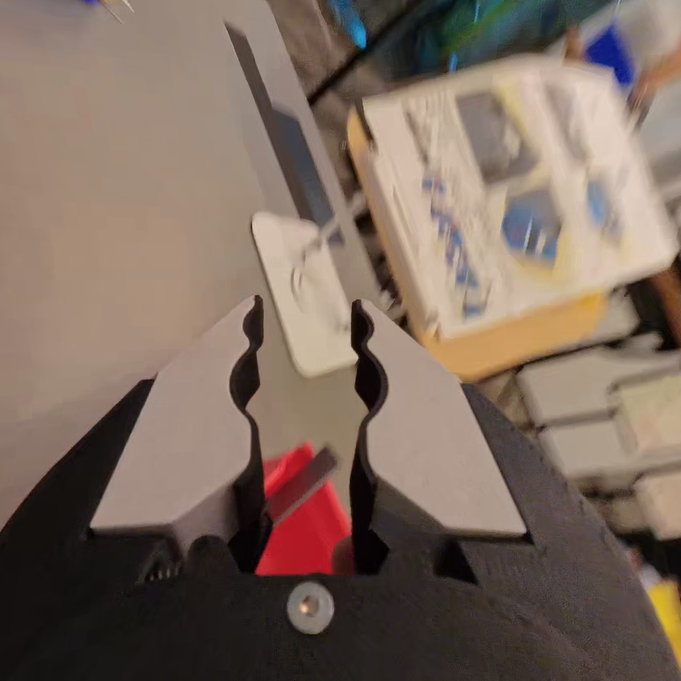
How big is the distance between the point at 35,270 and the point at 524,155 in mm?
521

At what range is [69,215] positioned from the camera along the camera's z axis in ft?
1.022

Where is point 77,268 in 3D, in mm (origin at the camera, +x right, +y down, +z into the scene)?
(-221, -61, 304)

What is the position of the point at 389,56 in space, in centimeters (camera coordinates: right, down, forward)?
(50.5, -314.5, 434.4)

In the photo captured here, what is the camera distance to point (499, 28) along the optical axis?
4.284 metres

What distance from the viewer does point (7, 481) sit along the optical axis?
229mm

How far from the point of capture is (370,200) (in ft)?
1.465

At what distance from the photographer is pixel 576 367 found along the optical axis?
4.251 m

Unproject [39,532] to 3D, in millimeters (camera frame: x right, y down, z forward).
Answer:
(-48, 30, 57)

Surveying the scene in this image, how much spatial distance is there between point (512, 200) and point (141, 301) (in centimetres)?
42.4

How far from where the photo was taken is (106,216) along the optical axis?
1.113 ft

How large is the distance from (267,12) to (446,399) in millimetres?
946

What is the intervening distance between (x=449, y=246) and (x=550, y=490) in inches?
16.21

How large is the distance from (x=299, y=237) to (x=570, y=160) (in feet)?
1.169

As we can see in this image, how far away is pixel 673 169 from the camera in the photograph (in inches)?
140.95

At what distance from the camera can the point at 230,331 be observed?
0.109 meters

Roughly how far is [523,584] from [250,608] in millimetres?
39

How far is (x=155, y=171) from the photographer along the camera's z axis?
402mm
